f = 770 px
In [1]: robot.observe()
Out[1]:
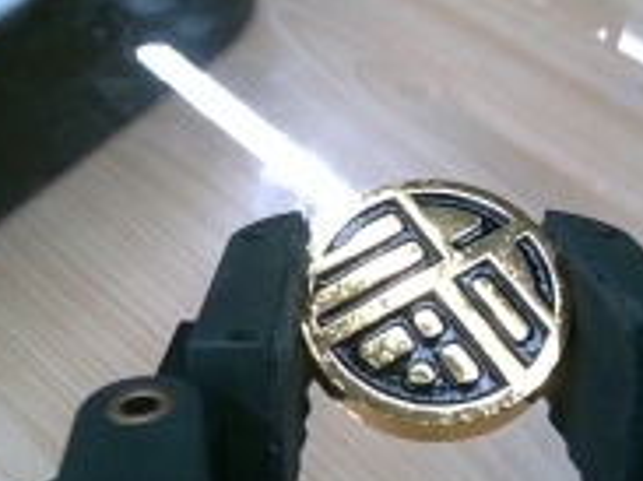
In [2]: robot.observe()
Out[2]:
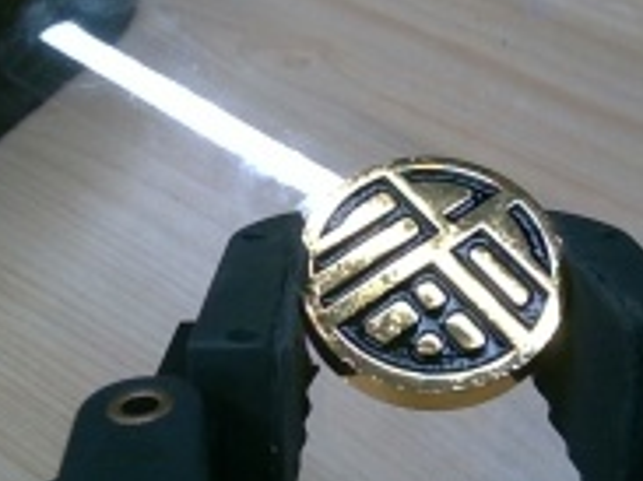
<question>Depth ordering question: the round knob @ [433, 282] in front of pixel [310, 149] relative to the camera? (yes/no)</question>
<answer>yes</answer>
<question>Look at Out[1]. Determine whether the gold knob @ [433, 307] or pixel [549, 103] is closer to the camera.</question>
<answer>The gold knob @ [433, 307] is nearer.</answer>
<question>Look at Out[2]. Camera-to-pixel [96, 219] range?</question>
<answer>Pixel [96, 219] sits about 0.242 meters away.</answer>
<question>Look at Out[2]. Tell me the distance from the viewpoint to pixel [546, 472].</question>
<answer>Approximately 0.191 meters.</answer>
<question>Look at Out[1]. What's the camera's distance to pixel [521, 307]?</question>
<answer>Somewhere near 0.090 meters.</answer>
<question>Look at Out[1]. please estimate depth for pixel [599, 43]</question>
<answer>Roughly 0.264 meters from the viewpoint.</answer>
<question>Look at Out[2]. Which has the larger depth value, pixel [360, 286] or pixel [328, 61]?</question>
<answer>Looks like pixel [328, 61].</answer>
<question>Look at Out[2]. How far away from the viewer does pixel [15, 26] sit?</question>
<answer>It's 0.245 meters away.</answer>
